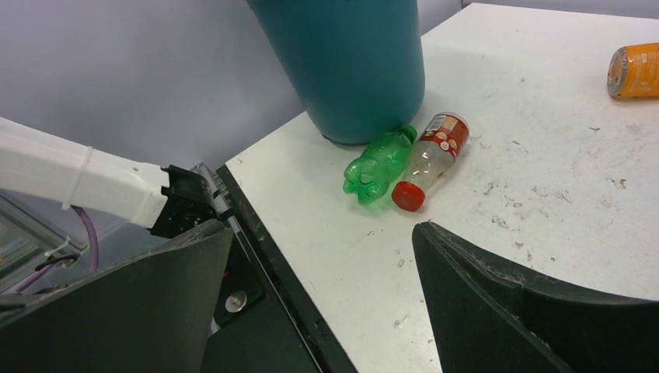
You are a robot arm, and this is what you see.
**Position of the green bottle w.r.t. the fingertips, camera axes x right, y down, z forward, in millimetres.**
[64, -38, 286]

